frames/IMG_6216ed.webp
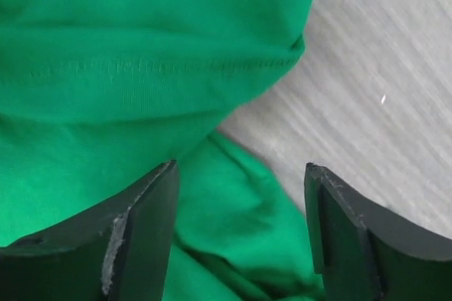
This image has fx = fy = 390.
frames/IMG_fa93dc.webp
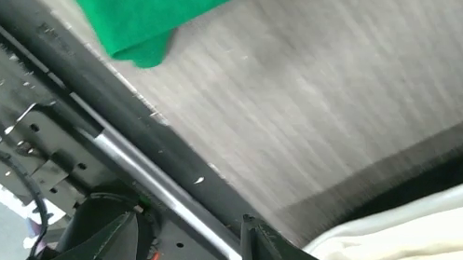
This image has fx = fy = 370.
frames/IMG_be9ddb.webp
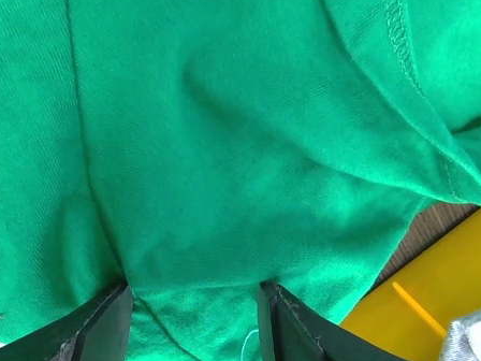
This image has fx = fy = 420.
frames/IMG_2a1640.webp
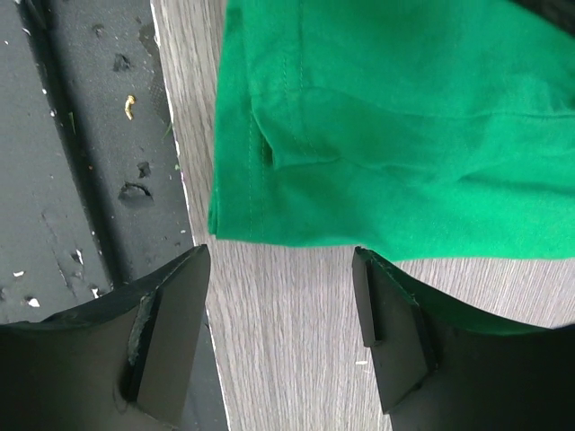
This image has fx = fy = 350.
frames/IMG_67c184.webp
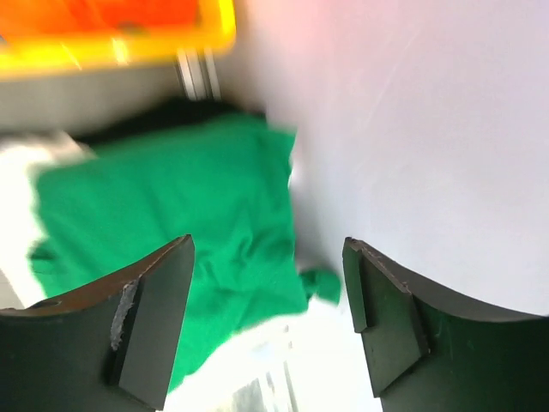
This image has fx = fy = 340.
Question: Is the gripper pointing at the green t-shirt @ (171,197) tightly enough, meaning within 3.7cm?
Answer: No.

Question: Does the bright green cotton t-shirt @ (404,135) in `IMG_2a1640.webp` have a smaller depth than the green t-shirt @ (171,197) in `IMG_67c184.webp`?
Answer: Yes.

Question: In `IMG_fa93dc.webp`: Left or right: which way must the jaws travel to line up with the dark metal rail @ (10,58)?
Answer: Left.

